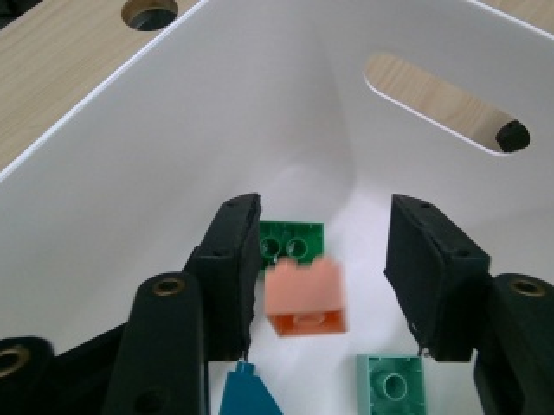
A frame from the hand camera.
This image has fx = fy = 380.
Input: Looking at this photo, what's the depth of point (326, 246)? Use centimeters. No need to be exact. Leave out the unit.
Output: 25
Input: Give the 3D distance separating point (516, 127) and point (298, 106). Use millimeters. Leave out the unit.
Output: 157
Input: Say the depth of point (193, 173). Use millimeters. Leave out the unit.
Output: 193
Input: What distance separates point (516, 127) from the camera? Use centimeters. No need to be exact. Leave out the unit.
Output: 25
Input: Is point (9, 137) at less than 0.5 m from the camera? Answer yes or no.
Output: yes
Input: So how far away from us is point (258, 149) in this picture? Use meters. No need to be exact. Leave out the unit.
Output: 0.24
